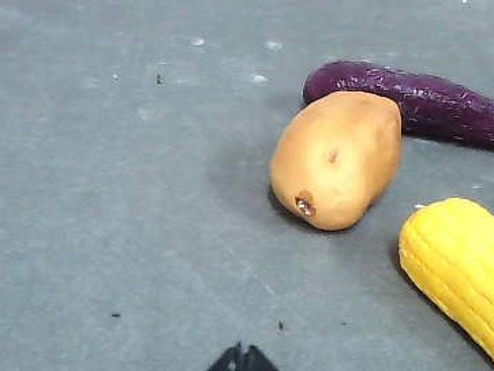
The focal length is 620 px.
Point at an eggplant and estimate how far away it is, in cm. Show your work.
Pixel: (440, 109)
Edge pixels: (431, 137), (443, 79)
Size in pixels = sqrt((443 - 431)^2 + (137 - 79)^2) = 59 px
Physical size ≈ 3.7 cm
Depth = focal length * physical size / size in pixels = 620 * 3.7 / 59 = 38.9 cm
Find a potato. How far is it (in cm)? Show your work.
Pixel: (339, 147)
Edge pixels: (289, 123), (387, 185)
Size in pixels = sqrt((387 - 289)^2 + (185 - 123)^2) = 116 px
Physical size ≈ 6.1 cm
Depth = focal length * physical size / size in pixels = 620 * 6.1 / 116 = 32.6 cm
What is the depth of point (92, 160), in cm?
36.5
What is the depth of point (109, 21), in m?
0.546
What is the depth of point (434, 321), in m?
0.279
